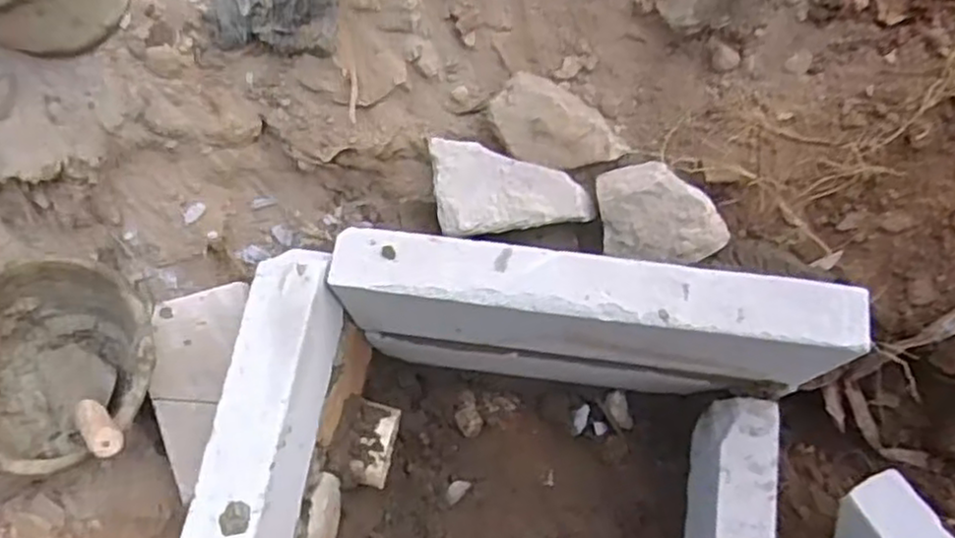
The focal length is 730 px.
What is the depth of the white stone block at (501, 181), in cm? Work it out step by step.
Edge pixels: (437, 216), (592, 199)
Actual size ≈ 20.4 cm
Size in the image = sqrt((592 - 437)^2 + (216 - 199)^2) = 156 px
Depth = focal length * actual size / size in the image = 730 * 20.4 / 156 = 95.5 cm
